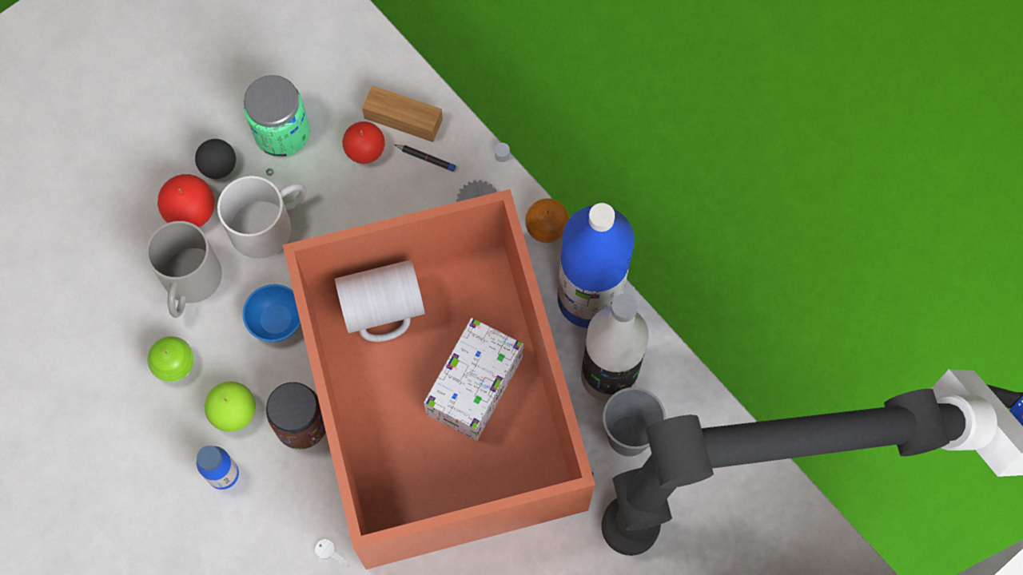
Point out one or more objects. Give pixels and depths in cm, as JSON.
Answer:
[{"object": "pen", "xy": [427, 157], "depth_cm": 216.2}, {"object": "bottle", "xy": [614, 348], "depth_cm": 186.1}]

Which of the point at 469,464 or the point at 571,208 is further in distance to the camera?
the point at 571,208

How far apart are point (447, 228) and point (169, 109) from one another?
0.483 m

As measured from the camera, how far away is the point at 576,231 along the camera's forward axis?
185.7 centimetres

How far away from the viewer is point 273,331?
6.844 feet

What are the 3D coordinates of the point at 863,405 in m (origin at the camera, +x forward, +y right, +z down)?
(2.701, 0.621, 0.208)

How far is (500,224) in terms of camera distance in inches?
80.62

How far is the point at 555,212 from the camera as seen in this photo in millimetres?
2087

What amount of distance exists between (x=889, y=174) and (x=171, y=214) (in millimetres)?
1396

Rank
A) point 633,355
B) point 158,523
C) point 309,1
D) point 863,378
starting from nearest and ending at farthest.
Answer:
point 633,355
point 158,523
point 309,1
point 863,378

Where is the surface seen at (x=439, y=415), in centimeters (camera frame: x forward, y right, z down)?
(201.0, -9.4, 16.8)

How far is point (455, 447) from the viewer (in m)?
2.035

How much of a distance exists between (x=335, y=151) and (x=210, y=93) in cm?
20.5

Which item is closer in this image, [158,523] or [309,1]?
[158,523]

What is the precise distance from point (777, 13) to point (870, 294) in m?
0.587

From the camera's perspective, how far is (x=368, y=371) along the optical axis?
2.069 metres

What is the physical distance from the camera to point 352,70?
2.217 m

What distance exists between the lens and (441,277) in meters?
2.112
